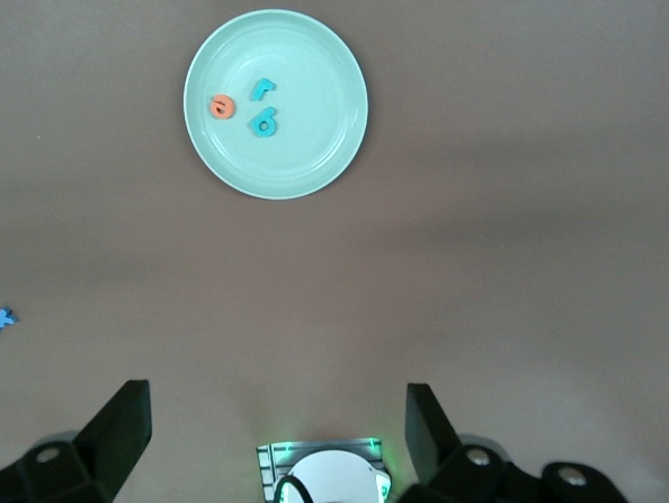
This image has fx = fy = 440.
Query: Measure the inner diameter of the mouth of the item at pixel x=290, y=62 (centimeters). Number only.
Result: 18.9
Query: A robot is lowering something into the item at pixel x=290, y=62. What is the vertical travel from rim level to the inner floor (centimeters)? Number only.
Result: 2.0
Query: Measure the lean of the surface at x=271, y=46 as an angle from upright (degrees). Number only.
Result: 82
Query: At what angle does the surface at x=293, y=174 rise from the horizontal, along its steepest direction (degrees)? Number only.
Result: 22
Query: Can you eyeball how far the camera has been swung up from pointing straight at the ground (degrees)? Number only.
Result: 24
